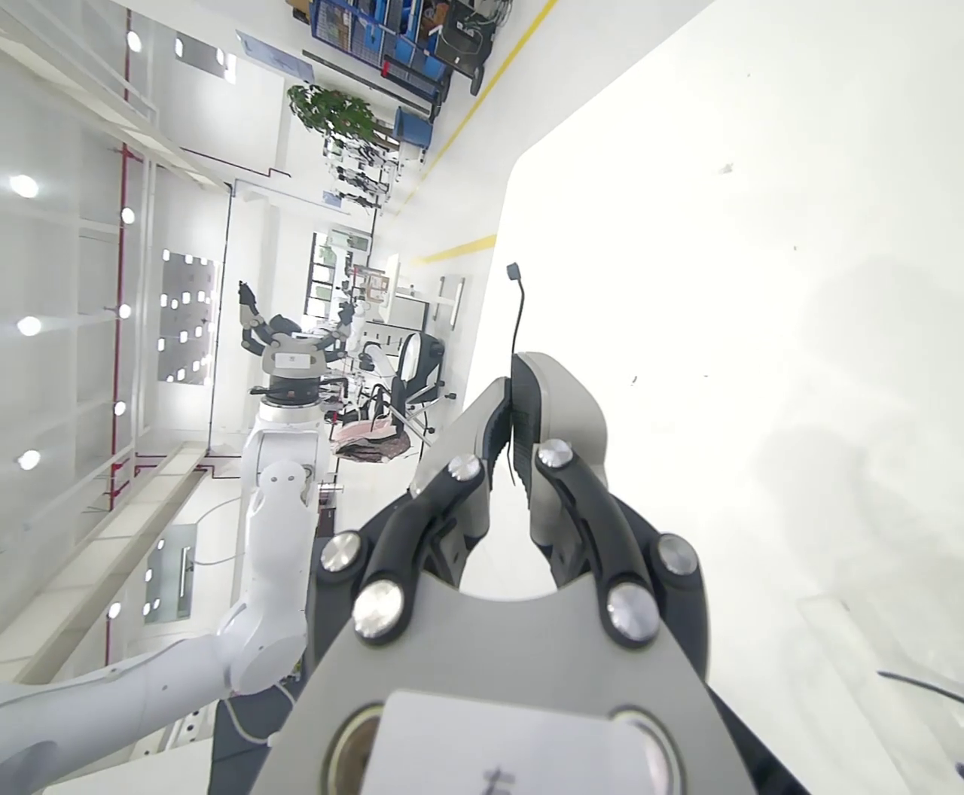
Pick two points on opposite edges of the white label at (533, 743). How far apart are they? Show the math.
Physical size ~ 3.4 cm
Edge pixels: (375, 743), (642, 743)
Apparent size = 642 - 375 = 267 px
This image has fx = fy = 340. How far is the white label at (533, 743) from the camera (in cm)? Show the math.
Distance from the camera = focal length * physical size / apparent size = 340 * 3.4 / 267 = 4.3 cm
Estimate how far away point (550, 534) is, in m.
0.089
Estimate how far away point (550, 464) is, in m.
0.088
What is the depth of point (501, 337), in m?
0.649
